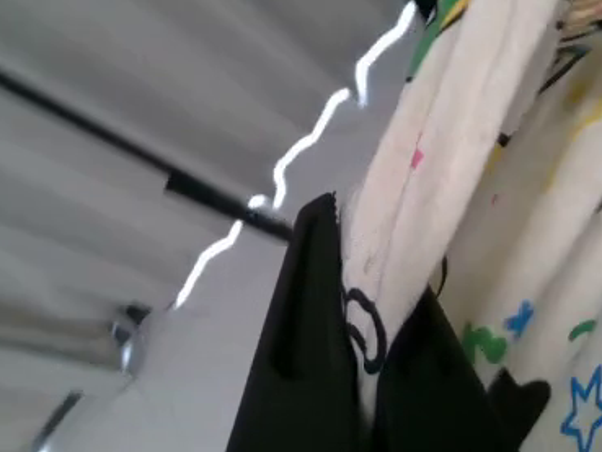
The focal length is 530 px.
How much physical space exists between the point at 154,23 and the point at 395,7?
732mm

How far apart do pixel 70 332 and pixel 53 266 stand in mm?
326

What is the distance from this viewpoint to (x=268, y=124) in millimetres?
1658

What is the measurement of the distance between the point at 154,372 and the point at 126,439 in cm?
24.1

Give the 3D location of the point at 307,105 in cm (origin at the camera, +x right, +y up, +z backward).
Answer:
(2.1, 38.0, -167.8)

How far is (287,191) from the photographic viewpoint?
67.61 inches

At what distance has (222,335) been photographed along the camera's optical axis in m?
1.668

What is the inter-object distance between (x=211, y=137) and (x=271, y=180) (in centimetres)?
25.8

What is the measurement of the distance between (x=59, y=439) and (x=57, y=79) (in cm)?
143.8

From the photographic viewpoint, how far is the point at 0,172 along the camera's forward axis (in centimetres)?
133.9

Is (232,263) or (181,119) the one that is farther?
(232,263)

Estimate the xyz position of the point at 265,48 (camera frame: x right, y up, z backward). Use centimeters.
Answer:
(-10.0, 50.1, -149.5)

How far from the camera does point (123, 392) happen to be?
187.9 cm

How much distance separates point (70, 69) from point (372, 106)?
2.758 feet

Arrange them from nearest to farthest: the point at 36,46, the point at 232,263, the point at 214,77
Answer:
the point at 36,46, the point at 214,77, the point at 232,263

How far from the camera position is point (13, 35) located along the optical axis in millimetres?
1181

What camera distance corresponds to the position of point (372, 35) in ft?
5.380

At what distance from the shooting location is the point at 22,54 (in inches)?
47.65

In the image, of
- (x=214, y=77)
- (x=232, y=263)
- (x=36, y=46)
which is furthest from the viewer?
(x=232, y=263)

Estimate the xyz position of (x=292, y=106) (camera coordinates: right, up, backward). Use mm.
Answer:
(-25, 370, -1654)

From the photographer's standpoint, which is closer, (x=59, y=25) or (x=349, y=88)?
(x=59, y=25)

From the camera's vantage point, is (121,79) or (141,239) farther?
(141,239)

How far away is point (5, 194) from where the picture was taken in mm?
1373
